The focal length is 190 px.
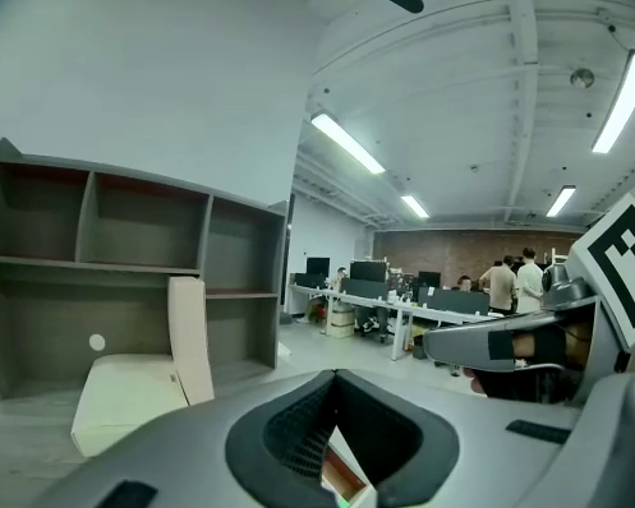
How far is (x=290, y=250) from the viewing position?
3738mm

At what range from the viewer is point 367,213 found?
469.6 cm

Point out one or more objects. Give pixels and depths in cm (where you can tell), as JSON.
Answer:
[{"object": "shelf", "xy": [129, 275]}, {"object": "cream box", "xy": [129, 395]}, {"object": "leaning board", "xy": [189, 337], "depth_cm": 33.9}]

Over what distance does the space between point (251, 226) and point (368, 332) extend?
3.06 metres

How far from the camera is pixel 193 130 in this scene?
53.5cm

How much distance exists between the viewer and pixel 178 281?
357 mm

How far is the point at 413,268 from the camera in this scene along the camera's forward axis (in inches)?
182.07

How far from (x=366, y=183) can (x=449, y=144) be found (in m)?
1.62

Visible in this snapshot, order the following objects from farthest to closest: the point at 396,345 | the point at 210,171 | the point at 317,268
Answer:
the point at 317,268, the point at 396,345, the point at 210,171

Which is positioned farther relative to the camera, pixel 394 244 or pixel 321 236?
pixel 394 244

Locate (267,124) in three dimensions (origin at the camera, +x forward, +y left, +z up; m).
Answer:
(0.730, 0.209, 0.540)

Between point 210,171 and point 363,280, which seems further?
point 363,280

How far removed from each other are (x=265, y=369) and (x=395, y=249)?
4.96 metres

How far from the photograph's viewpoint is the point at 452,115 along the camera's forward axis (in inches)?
61.06

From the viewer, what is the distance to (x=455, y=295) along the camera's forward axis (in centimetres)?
177.7

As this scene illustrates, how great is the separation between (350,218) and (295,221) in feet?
5.52

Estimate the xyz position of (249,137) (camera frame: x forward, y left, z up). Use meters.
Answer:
(0.680, 0.260, 0.450)

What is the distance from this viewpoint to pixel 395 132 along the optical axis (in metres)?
2.06
